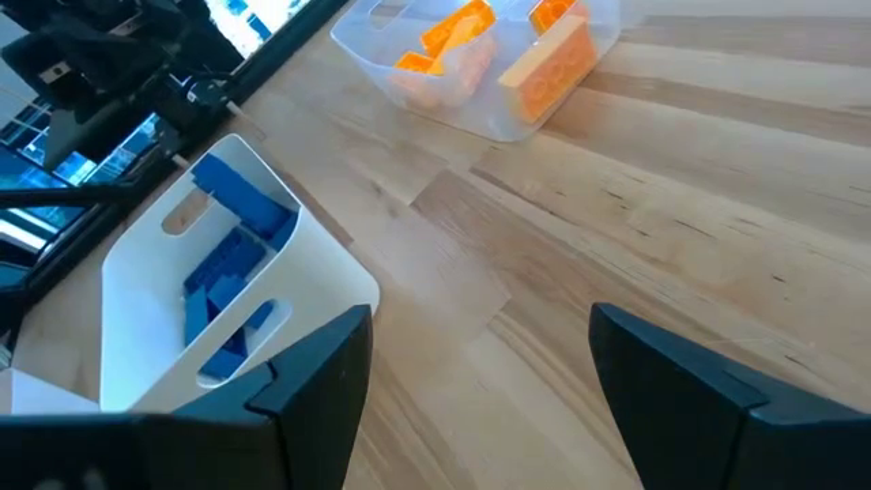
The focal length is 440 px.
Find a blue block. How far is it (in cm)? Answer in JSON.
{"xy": [264, 215], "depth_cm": 33.8}
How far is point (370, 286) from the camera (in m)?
0.276
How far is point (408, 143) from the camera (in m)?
0.361
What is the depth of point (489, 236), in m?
0.262
